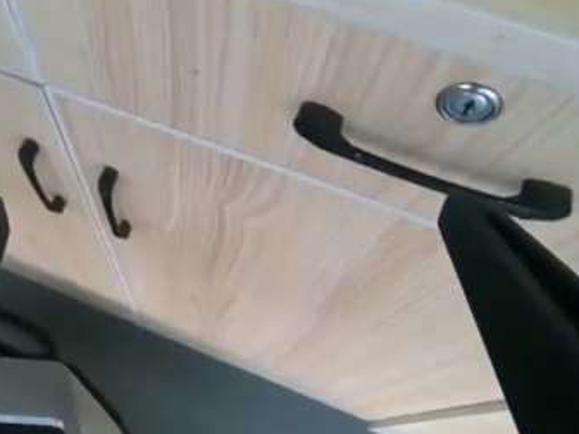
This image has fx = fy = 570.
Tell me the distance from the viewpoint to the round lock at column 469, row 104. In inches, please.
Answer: 9.9 in
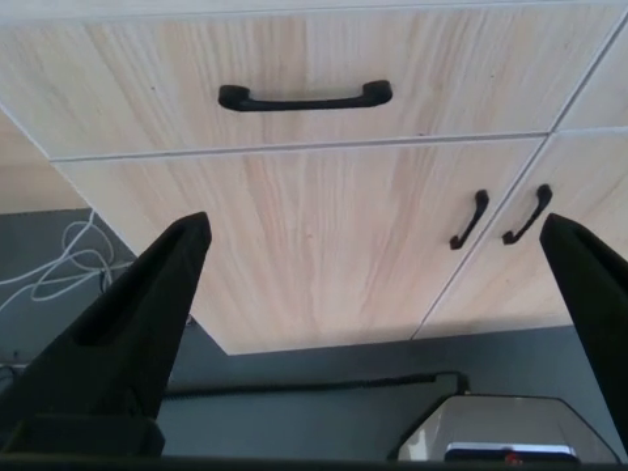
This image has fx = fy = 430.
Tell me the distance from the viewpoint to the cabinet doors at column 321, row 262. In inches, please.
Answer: 23.3 in
